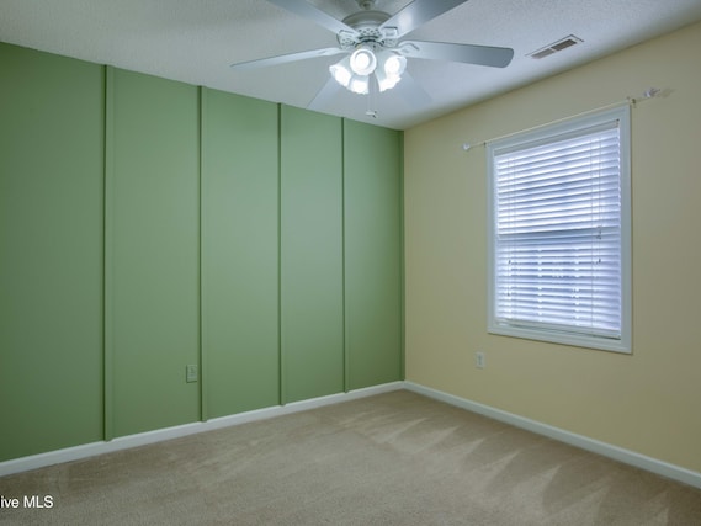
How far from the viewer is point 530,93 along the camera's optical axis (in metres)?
3.37

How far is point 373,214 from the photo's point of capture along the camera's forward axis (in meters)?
4.34

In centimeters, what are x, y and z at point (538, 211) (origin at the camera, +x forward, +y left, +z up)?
(334, -139, 38)

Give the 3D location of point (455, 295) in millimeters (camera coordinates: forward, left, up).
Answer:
(3987, -929, -286)

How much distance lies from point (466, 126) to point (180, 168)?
2391 mm

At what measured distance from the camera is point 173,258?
125 inches

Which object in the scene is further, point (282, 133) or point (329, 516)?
point (282, 133)

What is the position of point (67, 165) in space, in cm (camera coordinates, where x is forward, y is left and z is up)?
(278, 182, 62)

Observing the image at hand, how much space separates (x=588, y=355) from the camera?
304cm

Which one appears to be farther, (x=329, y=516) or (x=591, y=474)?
(x=591, y=474)

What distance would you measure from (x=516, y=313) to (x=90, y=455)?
3180mm

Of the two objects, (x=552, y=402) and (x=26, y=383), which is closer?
(x=26, y=383)

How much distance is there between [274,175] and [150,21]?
1508 mm

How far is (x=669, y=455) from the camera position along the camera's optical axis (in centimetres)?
265

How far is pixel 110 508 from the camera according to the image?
2.25 metres

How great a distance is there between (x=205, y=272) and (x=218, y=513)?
5.46 ft

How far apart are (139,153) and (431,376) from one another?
3124 mm

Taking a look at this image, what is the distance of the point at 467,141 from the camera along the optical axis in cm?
385

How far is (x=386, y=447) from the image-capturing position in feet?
9.96

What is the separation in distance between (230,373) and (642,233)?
298 centimetres

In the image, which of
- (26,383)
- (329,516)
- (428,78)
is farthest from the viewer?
(428,78)

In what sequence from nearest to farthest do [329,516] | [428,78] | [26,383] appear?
[329,516] → [26,383] → [428,78]

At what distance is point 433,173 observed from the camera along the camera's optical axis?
165 inches
